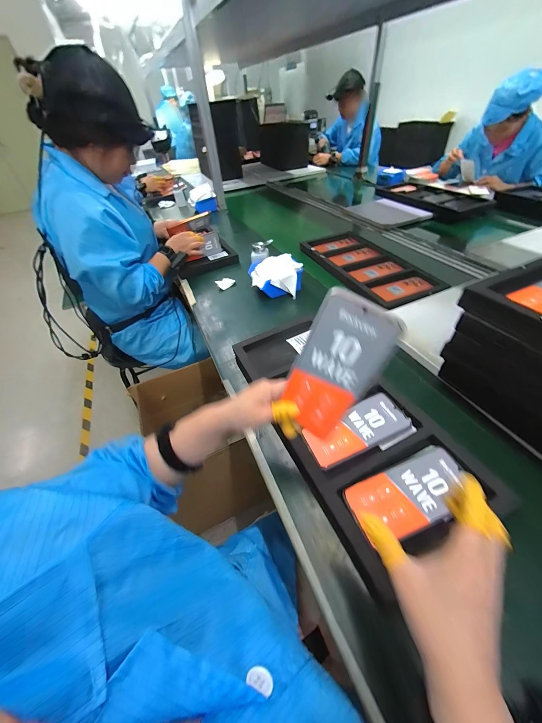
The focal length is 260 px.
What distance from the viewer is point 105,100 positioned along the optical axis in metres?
0.591

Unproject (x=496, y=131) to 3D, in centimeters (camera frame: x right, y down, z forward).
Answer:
(103.7, -105.5, 119.0)

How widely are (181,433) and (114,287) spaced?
1.884ft

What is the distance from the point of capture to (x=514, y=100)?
107.4 centimetres

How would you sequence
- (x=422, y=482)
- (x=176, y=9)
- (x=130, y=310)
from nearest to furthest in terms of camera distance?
(x=422, y=482) < (x=130, y=310) < (x=176, y=9)

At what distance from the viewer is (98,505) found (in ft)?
0.724

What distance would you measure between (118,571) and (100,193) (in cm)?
83.4

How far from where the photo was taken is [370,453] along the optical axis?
0.399 m

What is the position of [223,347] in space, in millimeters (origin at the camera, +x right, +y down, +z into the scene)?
(-128, -36, 696)

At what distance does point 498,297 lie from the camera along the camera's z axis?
349mm

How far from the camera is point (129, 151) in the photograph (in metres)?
0.668

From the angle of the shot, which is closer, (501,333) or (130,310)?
(501,333)

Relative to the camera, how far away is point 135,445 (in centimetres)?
37.7

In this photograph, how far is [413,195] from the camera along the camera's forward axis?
123.7 cm

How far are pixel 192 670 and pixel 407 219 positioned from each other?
1.403 meters

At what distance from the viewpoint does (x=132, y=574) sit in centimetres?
20.6

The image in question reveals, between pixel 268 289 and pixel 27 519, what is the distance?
0.659m

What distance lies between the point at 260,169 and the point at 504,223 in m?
1.808

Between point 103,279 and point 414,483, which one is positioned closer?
point 414,483

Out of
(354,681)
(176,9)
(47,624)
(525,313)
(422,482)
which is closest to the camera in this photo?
(47,624)

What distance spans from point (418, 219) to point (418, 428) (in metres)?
1.057

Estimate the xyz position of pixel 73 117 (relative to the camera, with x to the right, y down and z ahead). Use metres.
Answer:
(-0.447, -0.553, 0.586)
